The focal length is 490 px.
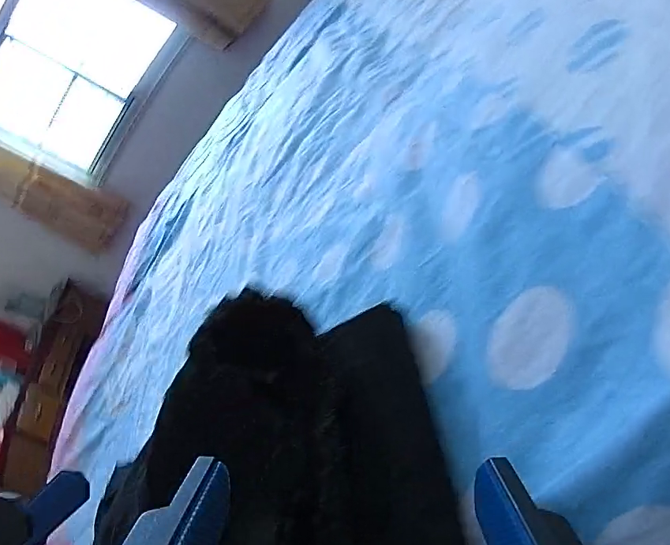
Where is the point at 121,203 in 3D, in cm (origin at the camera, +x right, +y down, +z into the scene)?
(-112.0, -39.0, 238.4)

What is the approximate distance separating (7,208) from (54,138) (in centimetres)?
48.2

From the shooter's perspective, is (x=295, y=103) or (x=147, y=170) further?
(x=147, y=170)

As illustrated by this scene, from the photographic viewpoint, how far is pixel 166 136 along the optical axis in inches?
90.35

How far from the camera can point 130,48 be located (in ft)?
6.87

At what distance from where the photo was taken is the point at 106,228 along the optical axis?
2382 millimetres

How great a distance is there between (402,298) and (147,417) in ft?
1.28

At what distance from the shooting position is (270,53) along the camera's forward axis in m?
1.33

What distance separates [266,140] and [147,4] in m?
1.75

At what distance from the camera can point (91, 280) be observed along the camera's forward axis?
8.595 feet

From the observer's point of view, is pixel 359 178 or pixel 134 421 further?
pixel 134 421

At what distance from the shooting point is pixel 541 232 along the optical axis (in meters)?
0.15

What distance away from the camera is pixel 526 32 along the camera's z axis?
0.23 meters

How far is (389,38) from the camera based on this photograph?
1.534 feet

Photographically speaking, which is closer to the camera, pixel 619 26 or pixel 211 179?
pixel 619 26

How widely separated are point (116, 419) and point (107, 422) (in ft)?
0.18

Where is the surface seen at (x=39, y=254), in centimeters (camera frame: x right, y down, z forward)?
(-173.4, -15.8, 247.8)

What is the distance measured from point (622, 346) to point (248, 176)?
0.56m

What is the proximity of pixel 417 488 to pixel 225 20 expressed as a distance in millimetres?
2188

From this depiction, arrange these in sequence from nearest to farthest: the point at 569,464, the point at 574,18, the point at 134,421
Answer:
the point at 569,464 < the point at 574,18 < the point at 134,421

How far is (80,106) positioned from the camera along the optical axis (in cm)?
221.0

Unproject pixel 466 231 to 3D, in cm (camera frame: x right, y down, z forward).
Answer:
(5.4, -1.8, 19.6)

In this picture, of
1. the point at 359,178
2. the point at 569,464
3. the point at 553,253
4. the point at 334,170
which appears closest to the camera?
the point at 569,464
